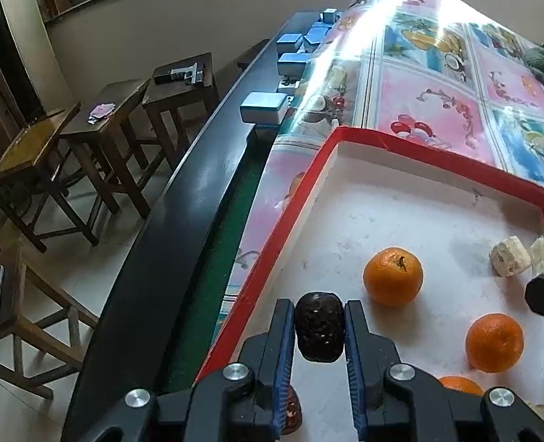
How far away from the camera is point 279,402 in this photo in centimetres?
7.3

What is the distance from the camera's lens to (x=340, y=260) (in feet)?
0.704

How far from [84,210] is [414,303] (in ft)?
5.221

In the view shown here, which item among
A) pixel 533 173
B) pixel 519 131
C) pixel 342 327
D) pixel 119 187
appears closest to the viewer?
pixel 342 327

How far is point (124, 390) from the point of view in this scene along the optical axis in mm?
181

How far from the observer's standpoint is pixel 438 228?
0.721 ft

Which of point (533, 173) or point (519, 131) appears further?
point (519, 131)

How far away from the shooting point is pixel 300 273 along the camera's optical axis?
0.213 meters

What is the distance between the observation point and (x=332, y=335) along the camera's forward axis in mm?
109

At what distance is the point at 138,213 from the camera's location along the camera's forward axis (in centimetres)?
134.8

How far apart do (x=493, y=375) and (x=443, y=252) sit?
3.71 inches

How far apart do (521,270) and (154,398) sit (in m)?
0.223

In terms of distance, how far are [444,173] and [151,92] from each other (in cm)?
110.9

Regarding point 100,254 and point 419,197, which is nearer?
point 419,197

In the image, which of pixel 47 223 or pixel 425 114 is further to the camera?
pixel 47 223

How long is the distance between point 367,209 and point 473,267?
0.090m

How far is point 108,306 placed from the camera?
0.224m

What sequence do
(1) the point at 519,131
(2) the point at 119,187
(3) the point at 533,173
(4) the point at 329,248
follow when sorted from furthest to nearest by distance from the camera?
(2) the point at 119,187
(1) the point at 519,131
(3) the point at 533,173
(4) the point at 329,248

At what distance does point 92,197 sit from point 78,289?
1.663 ft

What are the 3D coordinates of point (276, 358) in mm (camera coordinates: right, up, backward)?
(0, -38, -86)

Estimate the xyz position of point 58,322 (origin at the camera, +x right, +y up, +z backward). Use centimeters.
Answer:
(-81.1, -36.7, -99.6)

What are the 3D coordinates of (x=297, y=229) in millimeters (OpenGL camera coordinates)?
(18, -6, -228)

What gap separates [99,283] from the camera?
3.770 feet
